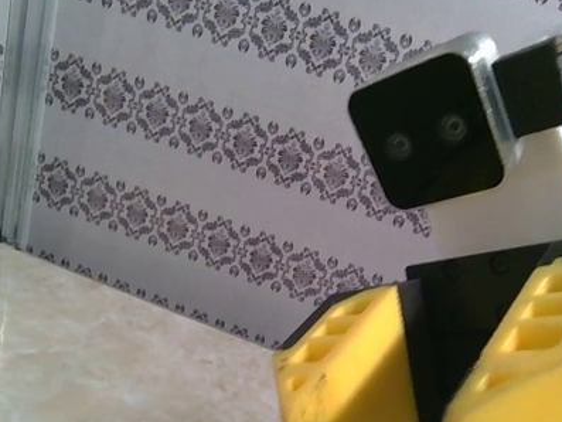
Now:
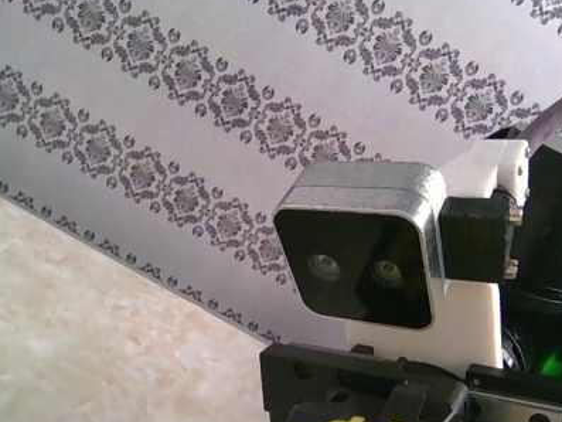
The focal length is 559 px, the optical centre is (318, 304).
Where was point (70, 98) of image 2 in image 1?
[148, 188]
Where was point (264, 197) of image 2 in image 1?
[331, 242]
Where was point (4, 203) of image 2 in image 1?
[102, 286]
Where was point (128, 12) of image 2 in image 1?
[186, 102]
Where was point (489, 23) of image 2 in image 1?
[517, 28]
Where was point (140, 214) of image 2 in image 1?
[222, 280]
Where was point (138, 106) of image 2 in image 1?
[206, 182]
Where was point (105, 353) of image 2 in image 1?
[193, 400]
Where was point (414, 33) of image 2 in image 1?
hidden
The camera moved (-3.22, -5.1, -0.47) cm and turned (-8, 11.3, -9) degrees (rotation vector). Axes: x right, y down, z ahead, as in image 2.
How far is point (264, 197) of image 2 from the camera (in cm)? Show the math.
Same point in image 1: (331, 242)
Lens distortion: small
With the camera's turn undone = (331, 242) rotated by (8, -11.3, 9) degrees = (235, 154)
Shift in y = 154 - 197 = -43 px
Pixels from centre = 154 - 304 = -150 px
Depth = (focal length * move down - pixels from centre * move ahead) / shift = (559 * (-5.1) - (-150) * (-0.47)) / (-43) = (-2850.9 - 70.5) / (-43) = -2921.4 / (-43) = 67.9 cm
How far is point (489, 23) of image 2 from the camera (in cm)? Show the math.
Same point in image 1: (517, 28)
Lens distortion: small
With the camera's turn undone = (517, 28) rotated by (8, -11.3, 9) degrees = (457, -29)
Shift in y = -29 - 23 = -52 px
Pixels from centre = -29 - 304 = -333 px
Depth = (focal length * move down - pixels from centre * move ahead) / shift = (559 * (-5.1) - (-333) * (-0.47)) / (-52) = (-2850.9 - 156.51) / (-52) = -3007.41 / (-52) = 57.8 cm
